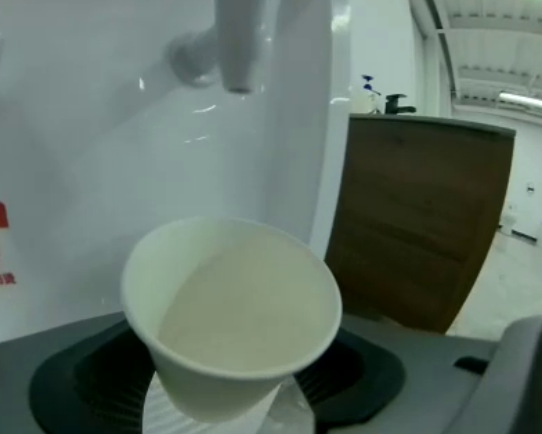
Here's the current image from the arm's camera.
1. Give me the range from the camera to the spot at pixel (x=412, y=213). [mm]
523 mm
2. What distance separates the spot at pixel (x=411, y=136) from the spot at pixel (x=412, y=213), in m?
0.195 m
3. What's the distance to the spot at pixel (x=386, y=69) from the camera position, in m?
0.838 m
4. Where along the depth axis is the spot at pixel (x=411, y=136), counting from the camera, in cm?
48.1 cm
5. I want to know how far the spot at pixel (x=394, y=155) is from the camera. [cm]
52.5 cm
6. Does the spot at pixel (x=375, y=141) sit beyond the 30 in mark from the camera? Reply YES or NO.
NO
